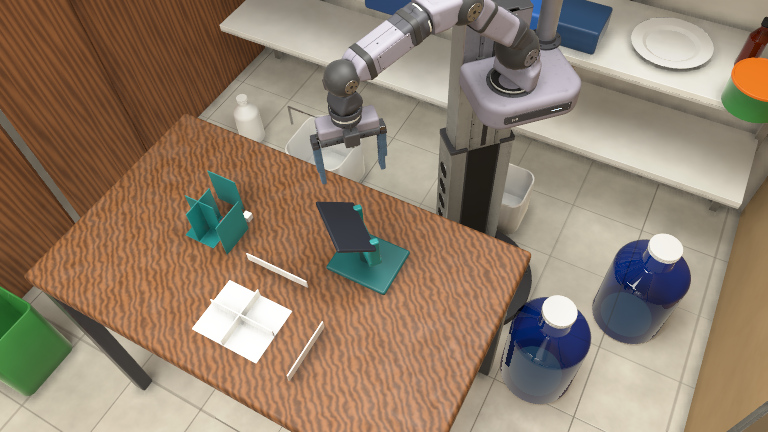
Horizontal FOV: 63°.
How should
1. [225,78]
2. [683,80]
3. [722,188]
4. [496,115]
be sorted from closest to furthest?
[496,115], [683,80], [722,188], [225,78]

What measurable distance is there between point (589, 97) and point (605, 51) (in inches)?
17.92

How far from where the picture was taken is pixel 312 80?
3289 millimetres

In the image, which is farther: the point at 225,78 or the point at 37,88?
the point at 225,78

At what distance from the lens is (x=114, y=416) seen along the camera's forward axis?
7.449 ft

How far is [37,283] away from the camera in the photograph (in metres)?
1.681

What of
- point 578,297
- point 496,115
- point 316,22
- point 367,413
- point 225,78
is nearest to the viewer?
point 367,413

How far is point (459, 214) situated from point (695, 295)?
104.0cm

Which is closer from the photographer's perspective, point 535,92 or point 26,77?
point 535,92

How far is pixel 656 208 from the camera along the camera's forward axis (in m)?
2.724

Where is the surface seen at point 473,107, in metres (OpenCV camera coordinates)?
(0.236, -0.286, 1.643)

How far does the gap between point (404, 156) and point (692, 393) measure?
60.66 inches

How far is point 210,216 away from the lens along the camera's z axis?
5.536ft

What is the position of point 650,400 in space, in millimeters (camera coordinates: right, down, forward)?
(953, 660, 2232)

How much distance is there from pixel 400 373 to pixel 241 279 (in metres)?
0.497

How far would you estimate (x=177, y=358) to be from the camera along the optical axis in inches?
60.43

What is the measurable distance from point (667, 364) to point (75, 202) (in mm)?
2453

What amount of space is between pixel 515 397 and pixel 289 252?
3.522 feet

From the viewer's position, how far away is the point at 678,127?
2392mm

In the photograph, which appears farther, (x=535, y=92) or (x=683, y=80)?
(x=683, y=80)

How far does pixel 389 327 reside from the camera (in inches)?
61.52

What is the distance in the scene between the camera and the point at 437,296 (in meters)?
1.609

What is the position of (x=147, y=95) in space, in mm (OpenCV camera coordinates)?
(-1055, -537, 2784)
